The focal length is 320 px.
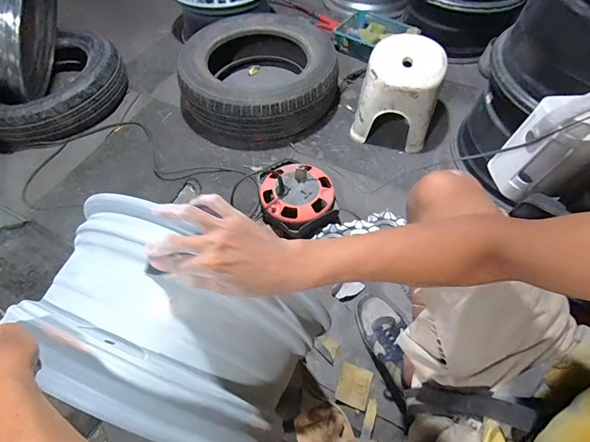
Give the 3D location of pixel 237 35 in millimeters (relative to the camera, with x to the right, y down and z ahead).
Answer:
(-192, -623, 1082)

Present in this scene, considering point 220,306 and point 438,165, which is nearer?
point 220,306

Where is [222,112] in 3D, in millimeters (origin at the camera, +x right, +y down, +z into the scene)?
(-214, -323, 956)

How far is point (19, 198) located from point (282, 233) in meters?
0.78

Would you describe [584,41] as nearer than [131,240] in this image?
No

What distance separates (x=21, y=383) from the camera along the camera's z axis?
0.860 feet

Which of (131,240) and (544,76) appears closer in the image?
(131,240)

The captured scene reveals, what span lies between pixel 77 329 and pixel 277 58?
1127 millimetres

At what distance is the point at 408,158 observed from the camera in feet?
3.37

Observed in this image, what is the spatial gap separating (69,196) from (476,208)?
104.4cm

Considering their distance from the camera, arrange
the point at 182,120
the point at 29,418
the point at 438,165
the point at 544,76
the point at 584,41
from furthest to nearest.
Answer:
the point at 182,120
the point at 438,165
the point at 544,76
the point at 584,41
the point at 29,418

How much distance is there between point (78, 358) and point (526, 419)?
0.47m

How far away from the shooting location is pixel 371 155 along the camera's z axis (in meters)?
1.03

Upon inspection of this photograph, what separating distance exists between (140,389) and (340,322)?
0.53 meters

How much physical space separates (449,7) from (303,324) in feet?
3.88

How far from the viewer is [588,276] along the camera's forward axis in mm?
260

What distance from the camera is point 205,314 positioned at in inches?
15.01

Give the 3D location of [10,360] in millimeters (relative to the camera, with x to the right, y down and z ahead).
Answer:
(-240, 118, 272)

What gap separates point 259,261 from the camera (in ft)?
1.12

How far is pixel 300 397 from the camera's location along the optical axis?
674mm

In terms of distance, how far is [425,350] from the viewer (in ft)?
1.72

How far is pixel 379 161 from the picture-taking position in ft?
3.34

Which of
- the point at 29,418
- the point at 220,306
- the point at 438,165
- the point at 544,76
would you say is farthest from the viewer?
the point at 438,165
